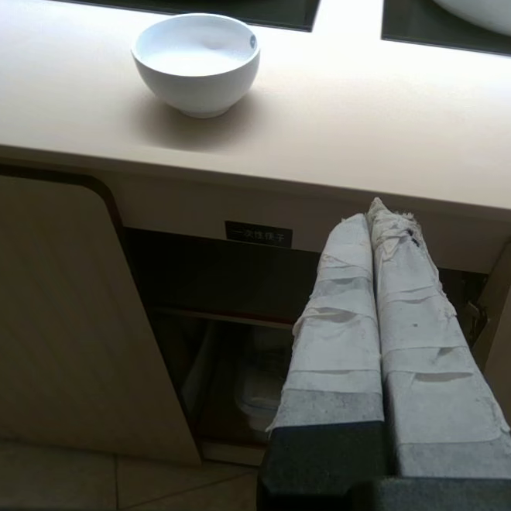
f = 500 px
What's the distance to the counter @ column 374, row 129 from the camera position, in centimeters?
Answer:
48.3
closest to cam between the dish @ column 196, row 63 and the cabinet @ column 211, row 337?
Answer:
dish
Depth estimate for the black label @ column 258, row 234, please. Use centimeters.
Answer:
49.4
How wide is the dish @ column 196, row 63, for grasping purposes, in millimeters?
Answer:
105
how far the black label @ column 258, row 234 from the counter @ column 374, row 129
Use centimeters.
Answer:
15.3
